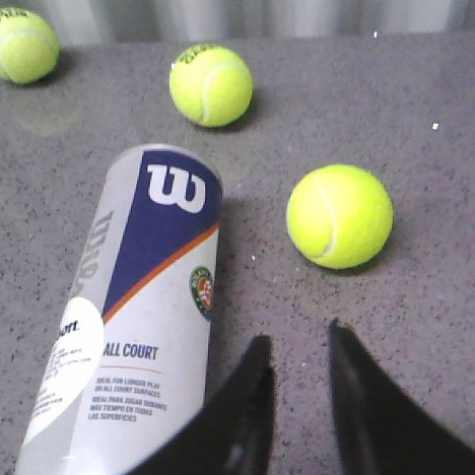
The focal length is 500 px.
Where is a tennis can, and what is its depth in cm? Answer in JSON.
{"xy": [133, 314], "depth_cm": 21.9}
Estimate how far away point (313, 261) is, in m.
0.321
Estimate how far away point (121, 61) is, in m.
0.489
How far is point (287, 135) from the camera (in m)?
0.408
